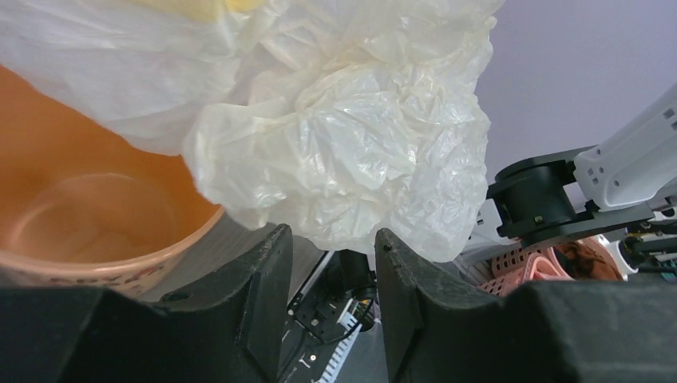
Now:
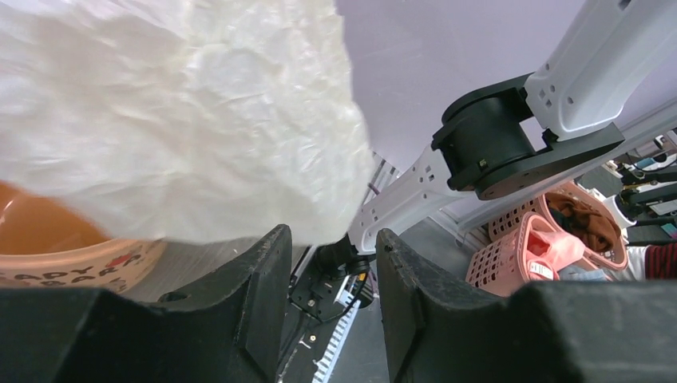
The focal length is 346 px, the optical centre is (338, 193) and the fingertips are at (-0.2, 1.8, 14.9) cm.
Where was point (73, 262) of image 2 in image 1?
[106, 272]
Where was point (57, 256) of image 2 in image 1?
[95, 266]
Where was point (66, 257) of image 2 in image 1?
[103, 267]
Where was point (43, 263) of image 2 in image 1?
[80, 272]
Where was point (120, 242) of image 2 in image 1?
[155, 257]
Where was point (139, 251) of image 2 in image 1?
[164, 263]
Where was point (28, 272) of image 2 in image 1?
[64, 277]
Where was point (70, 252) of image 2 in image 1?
[109, 263]
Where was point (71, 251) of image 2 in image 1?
[110, 263]
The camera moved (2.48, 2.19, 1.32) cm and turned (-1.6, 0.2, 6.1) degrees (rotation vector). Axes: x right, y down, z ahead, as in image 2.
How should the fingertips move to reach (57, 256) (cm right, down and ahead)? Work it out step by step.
In image 1: (95, 266)
Lens distortion: small
Without the rotation = (95, 266) rotated by (1.6, -0.2, -6.1) degrees = (103, 281)
Shift in x = 103 - 57 = 46 px
Pixels from centre = 103 - 338 = -235 px
Depth = (focal length * move right - pixels from centre * move ahead) / shift = (346 * 2.48 - (-235) * 1.32) / 46 = (858.08 - (-310.2)) / 46 = 1168.28 / 46 = 25.4 cm
Right of the camera: about -21.0 cm
Down from the camera: about 4.7 cm
Offset = (right, down, depth) - fingertips = (-21.0, 4.7, 25.4) - (-0.2, 1.8, 14.9) = (-20.8, 2.9, 10.5) cm
Between the fingers? no
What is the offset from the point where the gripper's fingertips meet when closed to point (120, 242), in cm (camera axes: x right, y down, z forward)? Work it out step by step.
In image 1: (155, 257)
Lens distortion: small
Without the rotation = (155, 257) rotated by (1.6, -0.2, -6.1) degrees = (162, 266)
Shift in x = 162 - 120 = 42 px
Pixels from centre = 162 - 338 = -176 px
Depth = (focal length * move right - pixels from centre * move ahead) / shift = (346 * 2.48 - (-176) * 1.32) / 42 = (858.08 - (-232.32)) / 42 = 1090.4 / 42 = 26.0 cm
Right of the camera = (x - centre x) * depth / focal length = (120 - 338) * 26.0 / 346 = -16.4 cm
Down from the camera = (y - centre y) * depth / focal length = (242 - 193) * 26.0 / 346 = 3.7 cm
Offset = (right, down, depth) - fingertips = (-16.4, 3.7, 26.0) - (-0.2, 1.8, 14.9) = (-16.2, 1.9, 11.1) cm
Between the fingers? no
